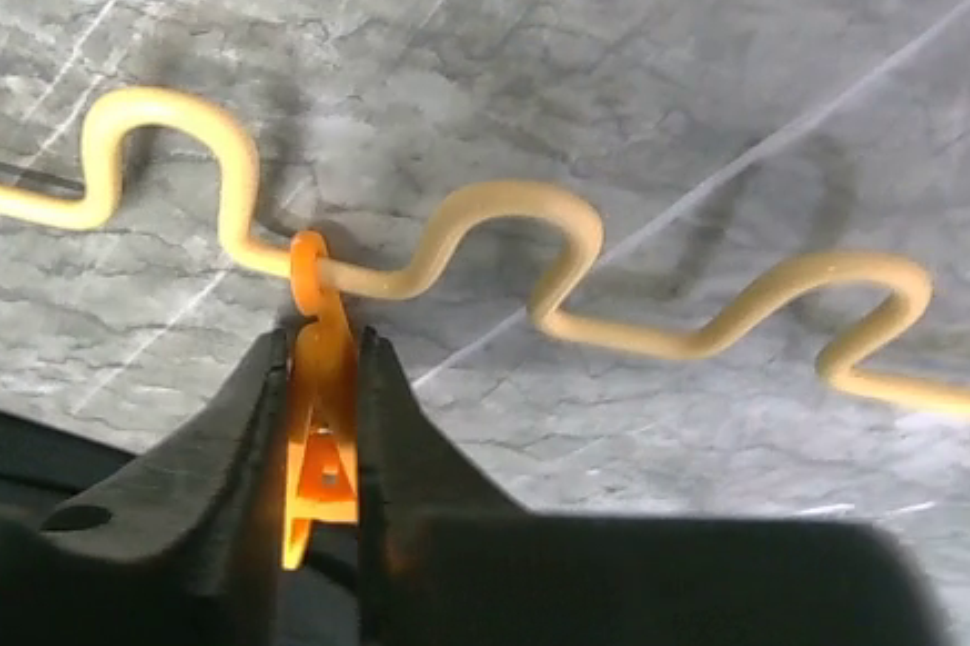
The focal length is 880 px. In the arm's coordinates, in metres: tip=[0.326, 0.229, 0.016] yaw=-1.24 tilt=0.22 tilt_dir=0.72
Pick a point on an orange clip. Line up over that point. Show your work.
Orange clip: pixel (322, 462)
Where the gripper would land: (327, 340)
Gap right in the image ≈ 0.001 m
Gap up in the image ≈ -0.011 m
Image right, in the arm's axes = (cos(yaw), sin(yaw)) = (cos(-1.24), sin(-1.24)) = (0.325, -0.946)
Image up, in the arm's axes = (-sin(yaw), cos(yaw)) = (0.946, 0.325)
Move = gap right × image right + gap up × image up = 0.001 × (0.325, -0.946) + (-0.011) × (0.946, 0.325) = (-0.010, -0.005) m
New position = tip + move = (0.326, 0.229) + (-0.010, -0.005) = (0.316, 0.224) m
Length of the move = √((-0.010)² + (-0.005)²) = 0.011 m
Lined up to begin with (within 0.02 m)? 0.011 < 0.02, so yes
